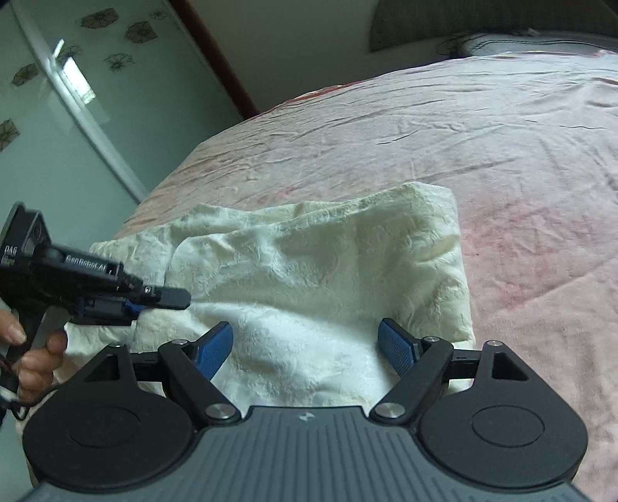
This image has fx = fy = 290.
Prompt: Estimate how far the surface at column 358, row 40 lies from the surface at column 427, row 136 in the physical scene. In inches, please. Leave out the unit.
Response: 44

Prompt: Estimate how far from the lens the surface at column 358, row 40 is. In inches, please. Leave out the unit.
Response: 39

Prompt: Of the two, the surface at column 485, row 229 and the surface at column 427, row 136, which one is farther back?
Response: surface at column 427, row 136

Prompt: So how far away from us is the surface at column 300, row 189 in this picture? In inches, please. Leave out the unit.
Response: 12

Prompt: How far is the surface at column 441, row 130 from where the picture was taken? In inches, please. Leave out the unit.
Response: 11

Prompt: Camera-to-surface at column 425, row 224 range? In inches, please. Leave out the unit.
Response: 5

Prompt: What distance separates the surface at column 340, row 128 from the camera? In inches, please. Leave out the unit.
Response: 15

